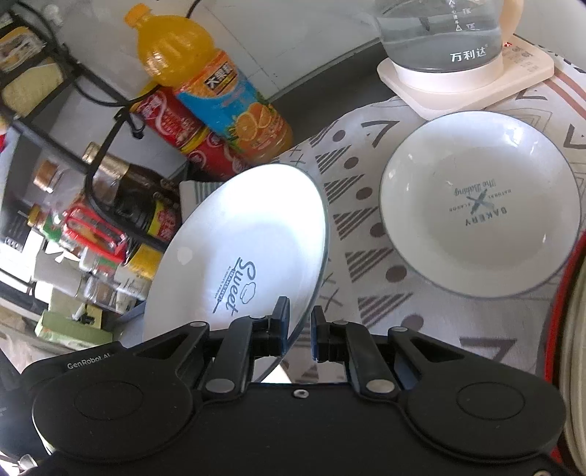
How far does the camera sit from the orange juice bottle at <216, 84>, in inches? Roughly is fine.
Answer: 10 in.
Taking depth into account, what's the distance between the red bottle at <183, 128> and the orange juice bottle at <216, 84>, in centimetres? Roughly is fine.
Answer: 9 cm.
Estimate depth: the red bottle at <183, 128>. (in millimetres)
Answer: 320 mm.
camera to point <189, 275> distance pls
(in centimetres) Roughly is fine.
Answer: 23 cm.
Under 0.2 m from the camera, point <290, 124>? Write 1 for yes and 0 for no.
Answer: 0
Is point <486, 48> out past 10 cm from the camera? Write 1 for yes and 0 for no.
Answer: 1
